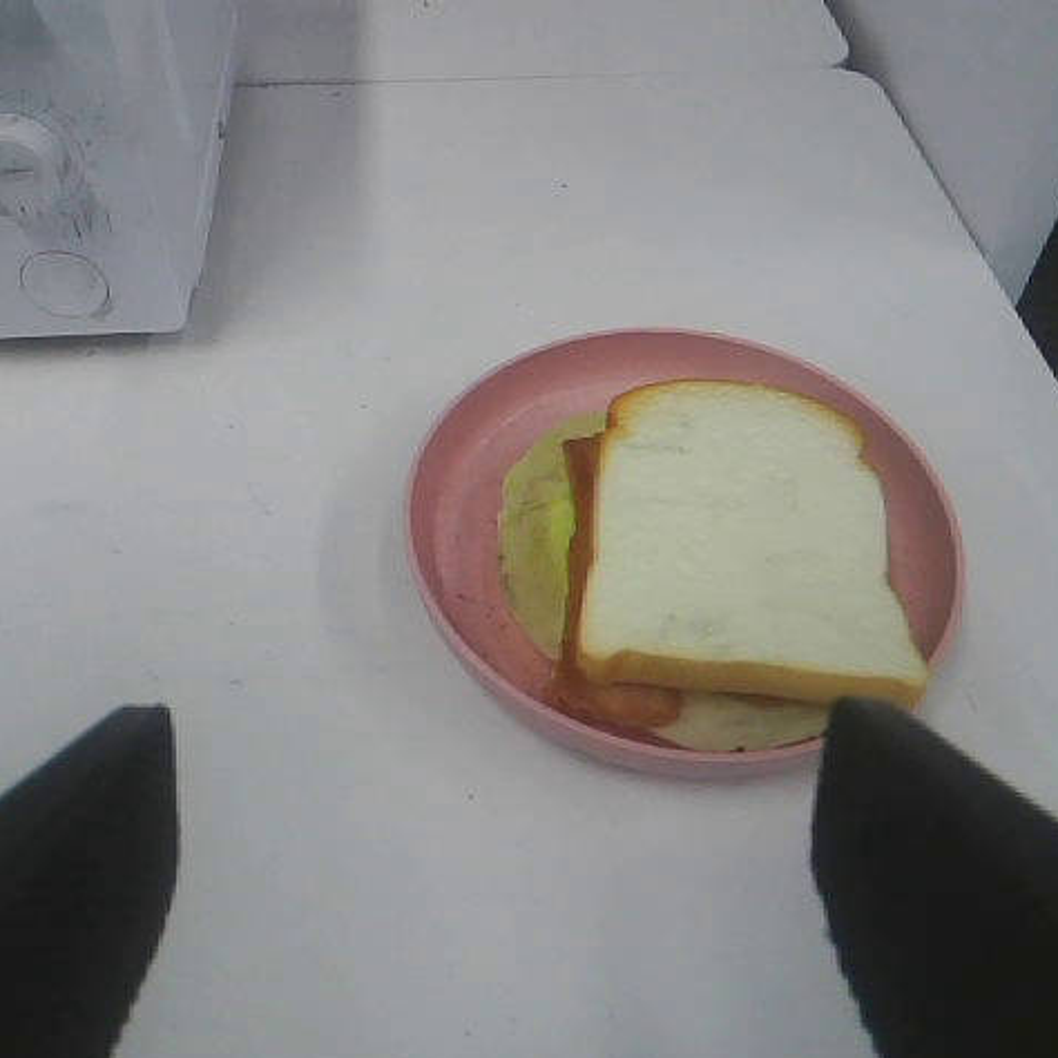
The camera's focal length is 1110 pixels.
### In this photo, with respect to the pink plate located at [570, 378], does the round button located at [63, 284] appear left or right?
Left.

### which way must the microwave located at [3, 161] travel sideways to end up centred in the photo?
Right.

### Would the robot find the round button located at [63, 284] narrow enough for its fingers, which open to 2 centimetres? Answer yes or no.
No.

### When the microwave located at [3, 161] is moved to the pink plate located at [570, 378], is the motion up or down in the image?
Down.

